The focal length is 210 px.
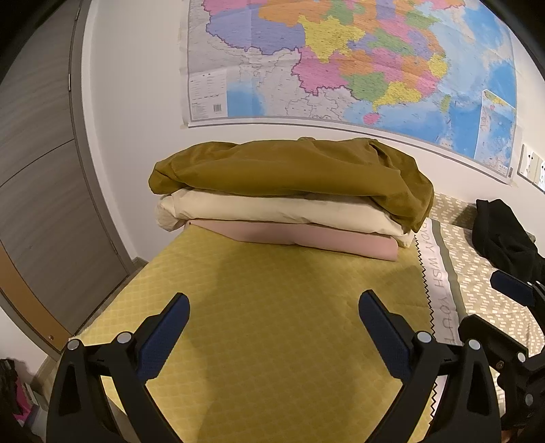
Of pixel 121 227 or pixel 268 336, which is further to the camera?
pixel 121 227

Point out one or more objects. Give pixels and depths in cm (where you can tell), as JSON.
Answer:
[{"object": "wall map", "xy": [341, 61], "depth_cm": 27.6}, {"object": "crumpled black garment", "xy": [501, 235]}, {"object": "grey door", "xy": [41, 170]}, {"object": "olive-brown garment", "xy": [293, 170], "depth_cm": 24.6}, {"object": "yellow bedspread", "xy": [273, 307], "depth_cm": 21.8}]

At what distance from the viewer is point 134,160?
649mm

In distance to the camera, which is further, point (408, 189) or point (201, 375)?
point (408, 189)

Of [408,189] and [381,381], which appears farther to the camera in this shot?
[408,189]

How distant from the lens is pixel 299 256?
0.284 meters

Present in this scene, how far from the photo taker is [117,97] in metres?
0.489

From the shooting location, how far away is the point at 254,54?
319 millimetres

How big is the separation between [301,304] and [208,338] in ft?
0.347

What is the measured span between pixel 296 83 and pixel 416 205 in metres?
0.314

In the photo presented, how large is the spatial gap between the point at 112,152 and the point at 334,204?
3.124ft

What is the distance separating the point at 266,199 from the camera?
27.8 centimetres

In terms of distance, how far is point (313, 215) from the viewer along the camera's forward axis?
264 millimetres

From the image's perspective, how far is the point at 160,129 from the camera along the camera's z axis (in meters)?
0.518

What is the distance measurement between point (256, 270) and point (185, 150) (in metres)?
0.248

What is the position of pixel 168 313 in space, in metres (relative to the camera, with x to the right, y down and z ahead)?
(-0.050, 0.038, 0.086)

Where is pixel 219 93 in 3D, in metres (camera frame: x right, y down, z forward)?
(-0.124, -0.325, 0.399)

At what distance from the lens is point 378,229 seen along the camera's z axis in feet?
0.827
